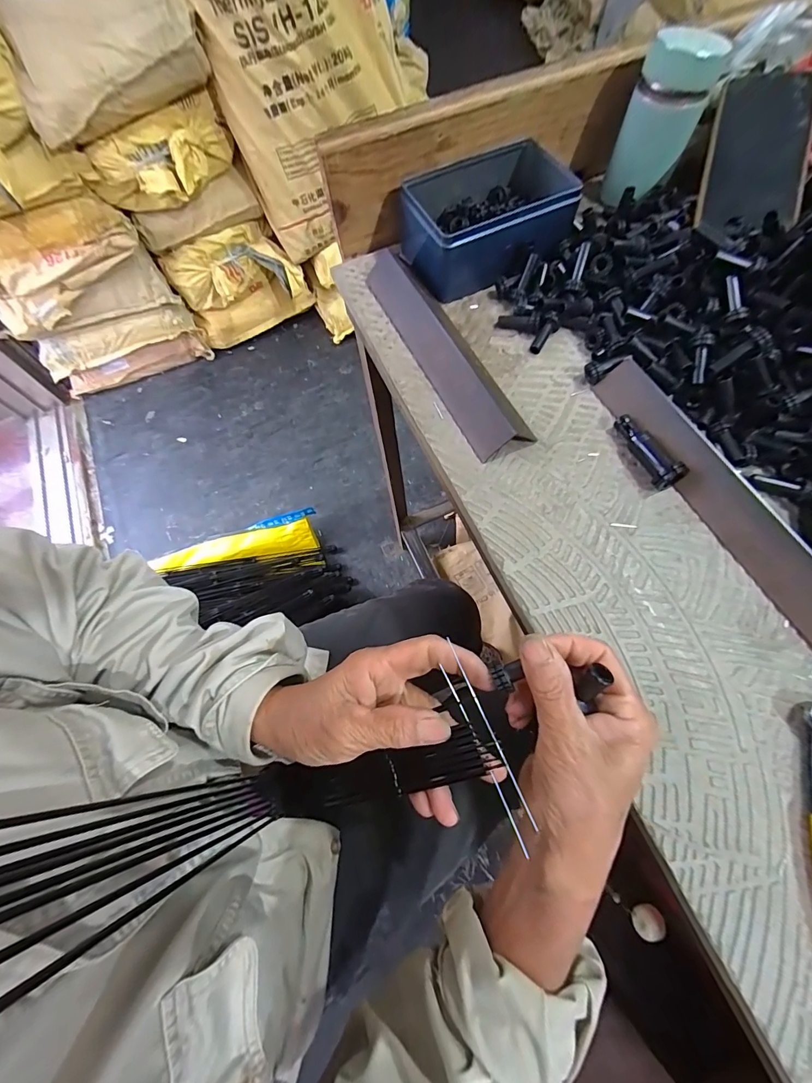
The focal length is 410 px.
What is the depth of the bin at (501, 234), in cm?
40.0
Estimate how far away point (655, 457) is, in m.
0.310
